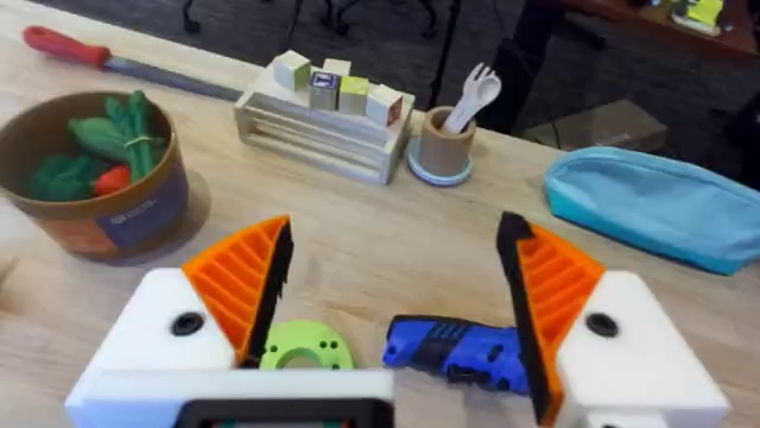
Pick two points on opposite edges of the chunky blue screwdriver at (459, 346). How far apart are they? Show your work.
Real size ≈ 4.9 cm
Edges: (454, 381), (464, 320)
Apparent size = √((464 − 454)² + (381 − 320)²) = 62 px
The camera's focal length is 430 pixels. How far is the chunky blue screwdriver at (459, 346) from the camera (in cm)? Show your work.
Depth = focal length × real size ÷ apparent size = 430 × 4.9 ÷ 62 = 34.0 cm
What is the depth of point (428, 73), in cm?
211.5
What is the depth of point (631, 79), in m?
2.206
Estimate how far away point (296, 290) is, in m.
0.405
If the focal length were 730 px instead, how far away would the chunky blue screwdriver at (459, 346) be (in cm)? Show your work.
Depth = focal length × real size ÷ apparent size = 730 × 4.9 ÷ 62 = 57.7 cm
